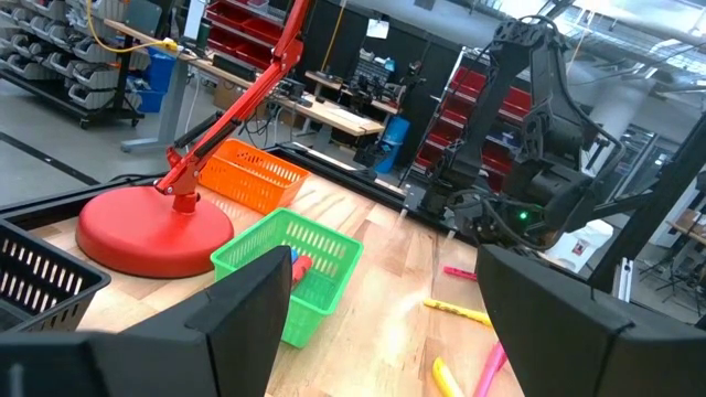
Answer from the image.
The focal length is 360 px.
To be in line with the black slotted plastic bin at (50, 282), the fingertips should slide 226 mm left.
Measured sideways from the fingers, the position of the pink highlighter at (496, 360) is 151 mm right.
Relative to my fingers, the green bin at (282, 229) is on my left.
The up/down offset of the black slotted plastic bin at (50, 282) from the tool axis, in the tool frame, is 83 mm down.
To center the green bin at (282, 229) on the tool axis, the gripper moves 100 mm left and 126 mm down.
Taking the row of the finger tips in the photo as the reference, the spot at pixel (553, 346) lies below it.
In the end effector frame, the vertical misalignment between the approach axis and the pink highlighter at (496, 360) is 255 mm down.
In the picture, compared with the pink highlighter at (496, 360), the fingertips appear higher.
